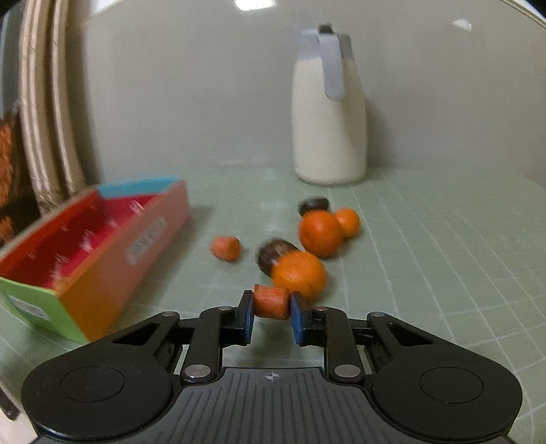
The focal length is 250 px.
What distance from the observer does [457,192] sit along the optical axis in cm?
35.2

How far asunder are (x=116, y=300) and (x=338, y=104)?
1.195 ft

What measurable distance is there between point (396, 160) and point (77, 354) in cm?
58.4

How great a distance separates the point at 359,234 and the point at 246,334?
20.7cm

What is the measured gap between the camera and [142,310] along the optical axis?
18.5 centimetres

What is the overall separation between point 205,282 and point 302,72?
331mm

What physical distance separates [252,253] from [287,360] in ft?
0.411

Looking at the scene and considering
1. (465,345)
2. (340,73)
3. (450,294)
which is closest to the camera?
(465,345)

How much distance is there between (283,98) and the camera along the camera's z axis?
47.6 centimetres

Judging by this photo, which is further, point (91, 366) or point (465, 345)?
point (465, 345)

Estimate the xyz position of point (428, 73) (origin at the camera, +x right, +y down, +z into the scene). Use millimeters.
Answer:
(334, -343, 388)

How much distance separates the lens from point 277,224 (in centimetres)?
30.0

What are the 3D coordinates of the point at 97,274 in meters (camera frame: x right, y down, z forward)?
(-0.127, 0.029, 0.154)

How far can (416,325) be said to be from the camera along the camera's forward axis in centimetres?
15.0

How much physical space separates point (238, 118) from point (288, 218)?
320 millimetres

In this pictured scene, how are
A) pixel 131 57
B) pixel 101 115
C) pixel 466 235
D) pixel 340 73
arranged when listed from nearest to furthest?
pixel 466 235, pixel 340 73, pixel 131 57, pixel 101 115

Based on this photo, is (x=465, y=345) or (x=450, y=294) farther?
(x=450, y=294)

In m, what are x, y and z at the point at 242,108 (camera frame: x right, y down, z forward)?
(-0.064, -0.269, 0.499)

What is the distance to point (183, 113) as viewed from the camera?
521mm

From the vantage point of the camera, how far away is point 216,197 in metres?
0.399

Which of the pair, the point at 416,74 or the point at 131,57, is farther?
the point at 131,57

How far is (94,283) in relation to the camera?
0.494 feet

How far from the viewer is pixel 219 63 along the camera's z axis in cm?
45.5
